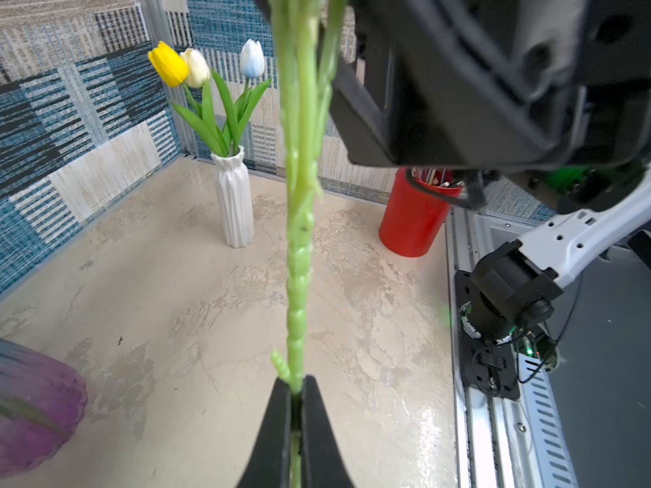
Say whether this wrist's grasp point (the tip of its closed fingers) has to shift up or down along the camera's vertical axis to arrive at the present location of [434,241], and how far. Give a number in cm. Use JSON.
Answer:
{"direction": "up", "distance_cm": 5.5}

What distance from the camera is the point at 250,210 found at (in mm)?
492

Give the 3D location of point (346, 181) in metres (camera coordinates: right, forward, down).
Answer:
(0.050, 0.723, -0.155)

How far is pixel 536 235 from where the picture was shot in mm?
367

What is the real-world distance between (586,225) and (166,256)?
62.3 cm

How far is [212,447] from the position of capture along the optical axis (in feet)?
1.05

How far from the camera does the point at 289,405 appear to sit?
3.01 inches

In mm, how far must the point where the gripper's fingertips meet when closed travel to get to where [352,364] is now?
334

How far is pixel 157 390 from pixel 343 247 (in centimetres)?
37.9

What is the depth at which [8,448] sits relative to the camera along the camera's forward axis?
0.25 m

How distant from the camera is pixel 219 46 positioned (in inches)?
23.02

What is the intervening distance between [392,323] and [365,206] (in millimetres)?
287

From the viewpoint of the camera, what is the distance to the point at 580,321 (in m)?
0.50

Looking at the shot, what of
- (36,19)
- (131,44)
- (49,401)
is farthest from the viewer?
(131,44)

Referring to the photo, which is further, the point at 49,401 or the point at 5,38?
the point at 5,38

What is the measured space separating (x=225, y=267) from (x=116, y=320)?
0.601 feet

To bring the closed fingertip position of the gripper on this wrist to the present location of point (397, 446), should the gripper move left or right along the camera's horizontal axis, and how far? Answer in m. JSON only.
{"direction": "right", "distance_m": 0.095}

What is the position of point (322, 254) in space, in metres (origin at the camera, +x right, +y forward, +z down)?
(-0.009, 0.542, 0.019)

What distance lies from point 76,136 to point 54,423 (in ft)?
1.58

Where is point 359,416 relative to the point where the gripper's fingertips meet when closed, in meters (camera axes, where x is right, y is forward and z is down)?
(0.051, 0.267, 0.160)

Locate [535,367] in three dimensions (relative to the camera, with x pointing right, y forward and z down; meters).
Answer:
(0.306, 0.440, 0.170)

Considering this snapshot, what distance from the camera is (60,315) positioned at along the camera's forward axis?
0.40 m

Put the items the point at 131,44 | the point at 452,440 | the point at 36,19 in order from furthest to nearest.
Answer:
1. the point at 131,44
2. the point at 36,19
3. the point at 452,440

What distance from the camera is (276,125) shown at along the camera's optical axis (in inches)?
26.62

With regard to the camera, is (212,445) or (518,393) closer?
(212,445)

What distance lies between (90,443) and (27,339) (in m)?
0.20

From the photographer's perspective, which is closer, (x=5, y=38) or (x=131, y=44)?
(x=5, y=38)
